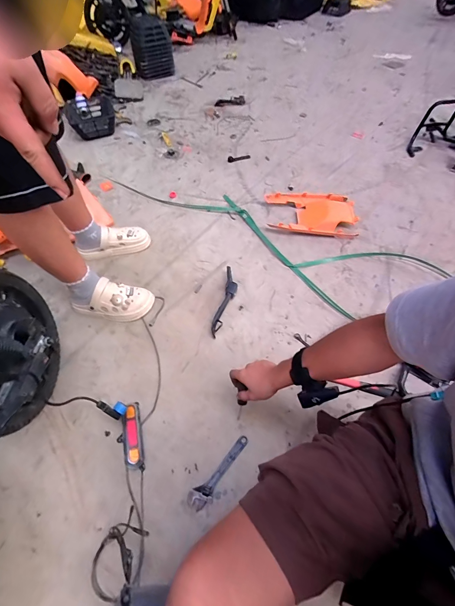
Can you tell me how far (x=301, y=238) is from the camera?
1131mm

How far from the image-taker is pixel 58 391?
792 mm

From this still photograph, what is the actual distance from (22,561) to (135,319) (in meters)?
0.598

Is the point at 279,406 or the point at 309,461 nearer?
the point at 309,461

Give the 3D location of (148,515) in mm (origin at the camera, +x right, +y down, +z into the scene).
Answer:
(-173, 466, 627)

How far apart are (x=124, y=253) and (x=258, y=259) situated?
50.9 centimetres

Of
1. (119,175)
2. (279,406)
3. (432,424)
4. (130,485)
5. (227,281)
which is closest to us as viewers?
(432,424)

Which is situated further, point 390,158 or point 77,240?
point 390,158

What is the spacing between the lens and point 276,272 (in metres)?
1.032

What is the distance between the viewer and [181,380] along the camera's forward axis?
801mm

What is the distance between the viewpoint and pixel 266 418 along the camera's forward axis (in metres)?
0.743

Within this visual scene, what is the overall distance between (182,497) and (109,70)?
2.600 meters

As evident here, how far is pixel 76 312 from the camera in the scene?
926 millimetres

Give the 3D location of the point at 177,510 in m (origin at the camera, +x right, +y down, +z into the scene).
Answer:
(-0.112, 0.460, 0.633)

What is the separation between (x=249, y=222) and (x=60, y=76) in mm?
1602

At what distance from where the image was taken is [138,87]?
1929 millimetres

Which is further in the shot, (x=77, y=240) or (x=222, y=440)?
(x=77, y=240)

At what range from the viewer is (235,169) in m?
1.403

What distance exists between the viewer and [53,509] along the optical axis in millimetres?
638

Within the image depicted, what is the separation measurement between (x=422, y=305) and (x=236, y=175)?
1.247 metres

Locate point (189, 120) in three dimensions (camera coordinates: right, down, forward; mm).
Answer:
(-231, -1095, 1713)

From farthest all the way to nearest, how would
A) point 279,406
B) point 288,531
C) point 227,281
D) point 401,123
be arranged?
point 401,123, point 227,281, point 279,406, point 288,531

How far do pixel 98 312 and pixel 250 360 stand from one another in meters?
0.501
